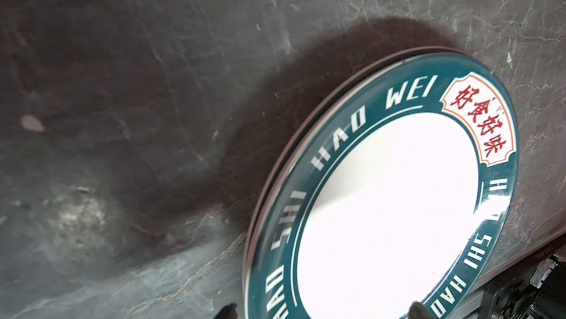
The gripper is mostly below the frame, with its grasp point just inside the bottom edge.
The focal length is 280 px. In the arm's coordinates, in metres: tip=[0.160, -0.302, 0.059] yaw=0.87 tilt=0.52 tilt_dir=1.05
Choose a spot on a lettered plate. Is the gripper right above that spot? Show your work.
Lettered plate: pixel (376, 226)
Going straight down, the gripper lands at: (288, 261)
Error right in the image ≈ 0.055 m
Error up in the image ≈ -0.005 m, after correcting for the viewing angle (in raw pixels, the point is above the landing spot)
Image right, in the arm's axes = (cos(yaw), sin(yaw)) = (cos(0.87), sin(0.87)) = (0.645, 0.764)
Image up, in the arm's axes = (-sin(yaw), cos(yaw)) = (-0.764, 0.645)
Move = error right × image right + error up × image up = 0.055 × (0.645, 0.764) + (-0.005) × (-0.764, 0.645) = (0.039, 0.039) m
New position = tip + move = (0.160, -0.302) + (0.039, 0.039) = (0.199, -0.263) m
Length of the move = √(0.039² + 0.039²) = 0.055 m
Lined up (within 0.02 m)? 0.055 ≥ 0.02, so no
